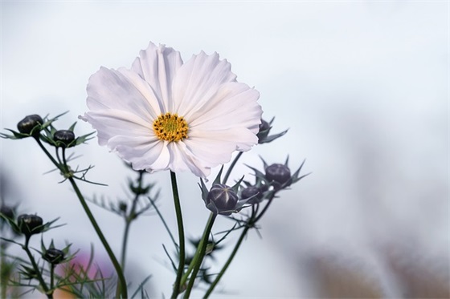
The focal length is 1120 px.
**How far does the camera sit from the flower disc florets at x=170, y=127? A rough figure will do. Say it as you would aloud.**
Forty-six centimetres.

**How long does the white cosmos flower measure from end to end? A rough figure will do. Say it as you would aloud.**
Seven centimetres.

**Determine whether the flower disc florets at x=170, y=127 is narrower than 2.5 centimetres. True or false?**
True.

**Depth to the white petal at x=219, y=144, please. A rough figure will do. Say it as you would aloud.**
Forty-five centimetres.

